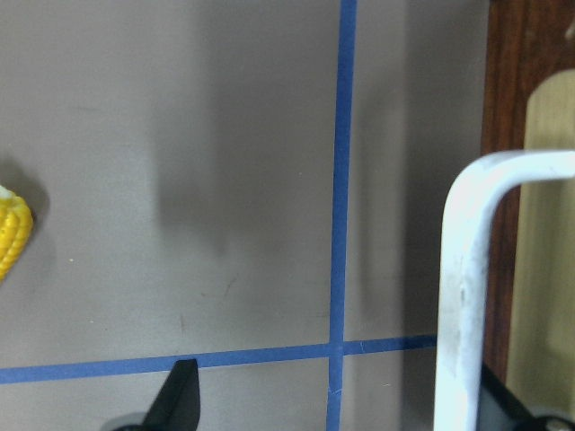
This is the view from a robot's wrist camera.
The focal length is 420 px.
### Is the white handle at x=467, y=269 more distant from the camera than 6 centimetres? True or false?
True.

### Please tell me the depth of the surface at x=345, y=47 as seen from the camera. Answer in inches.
Close to 9.6 inches.

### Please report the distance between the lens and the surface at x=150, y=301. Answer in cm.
Approximately 25.3 centimetres.

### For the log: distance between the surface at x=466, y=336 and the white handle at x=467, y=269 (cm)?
2.2 centimetres

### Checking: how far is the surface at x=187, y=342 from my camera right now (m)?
Maybe 0.262 metres.

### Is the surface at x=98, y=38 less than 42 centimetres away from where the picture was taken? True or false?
True.

